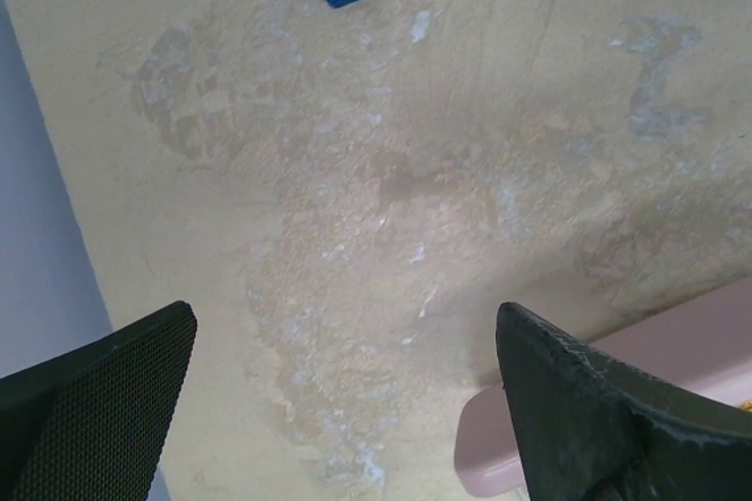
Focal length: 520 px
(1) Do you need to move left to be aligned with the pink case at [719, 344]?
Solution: no
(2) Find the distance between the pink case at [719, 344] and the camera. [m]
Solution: 0.186
